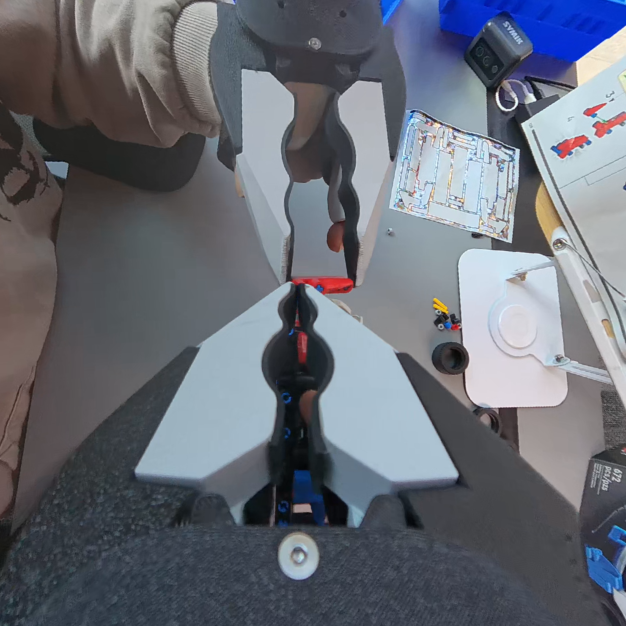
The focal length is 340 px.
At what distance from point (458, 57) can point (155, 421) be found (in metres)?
0.703

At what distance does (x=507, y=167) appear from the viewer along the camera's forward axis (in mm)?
549

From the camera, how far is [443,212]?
1.676 ft

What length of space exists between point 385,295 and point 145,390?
41.7 cm

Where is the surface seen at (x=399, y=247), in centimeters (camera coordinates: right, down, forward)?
(12.1, -9.3, 48.7)

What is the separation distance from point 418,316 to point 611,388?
33.3 cm

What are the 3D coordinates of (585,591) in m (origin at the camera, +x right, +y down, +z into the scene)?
(0.040, 0.041, 0.050)

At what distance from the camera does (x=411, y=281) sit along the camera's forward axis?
483 millimetres

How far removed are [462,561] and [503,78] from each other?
692 millimetres

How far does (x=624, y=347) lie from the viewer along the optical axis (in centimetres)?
32.5

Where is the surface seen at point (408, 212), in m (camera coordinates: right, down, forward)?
(0.137, -0.144, 0.498)

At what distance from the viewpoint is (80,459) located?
6.5 centimetres

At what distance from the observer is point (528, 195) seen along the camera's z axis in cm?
55.2

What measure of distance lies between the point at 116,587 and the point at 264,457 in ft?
0.100

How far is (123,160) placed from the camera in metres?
0.393

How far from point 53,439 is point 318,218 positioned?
40.6 centimetres

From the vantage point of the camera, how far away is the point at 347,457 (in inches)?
2.67

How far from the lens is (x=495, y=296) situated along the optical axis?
50.7 centimetres
